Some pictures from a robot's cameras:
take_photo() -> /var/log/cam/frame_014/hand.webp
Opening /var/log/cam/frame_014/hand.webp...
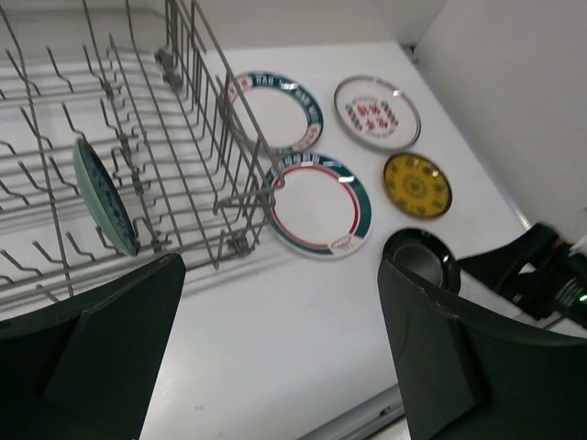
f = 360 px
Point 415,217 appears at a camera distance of 27 inches.
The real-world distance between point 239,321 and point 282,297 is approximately 3 inches.
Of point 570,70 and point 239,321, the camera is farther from point 570,70.
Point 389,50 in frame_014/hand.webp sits 35 inches from the camera.
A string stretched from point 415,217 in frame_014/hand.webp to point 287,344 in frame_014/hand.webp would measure 13 inches.
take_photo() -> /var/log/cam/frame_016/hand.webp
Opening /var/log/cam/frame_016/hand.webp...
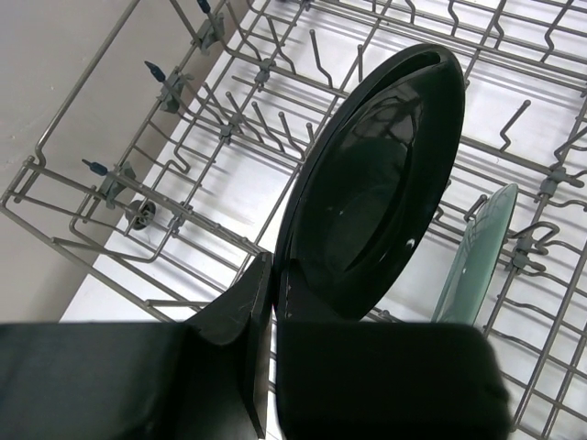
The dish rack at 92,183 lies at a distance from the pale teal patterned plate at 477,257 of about 13 inches.
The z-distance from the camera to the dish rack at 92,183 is 13 inches.
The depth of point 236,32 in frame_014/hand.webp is 28 inches.
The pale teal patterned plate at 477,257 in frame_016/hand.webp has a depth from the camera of 8 inches.
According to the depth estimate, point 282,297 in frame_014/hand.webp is 21 inches from the camera.
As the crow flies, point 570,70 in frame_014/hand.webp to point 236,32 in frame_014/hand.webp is 25 inches.
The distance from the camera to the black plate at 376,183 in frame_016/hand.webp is 7 inches.
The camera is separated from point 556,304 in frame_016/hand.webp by 12 inches.
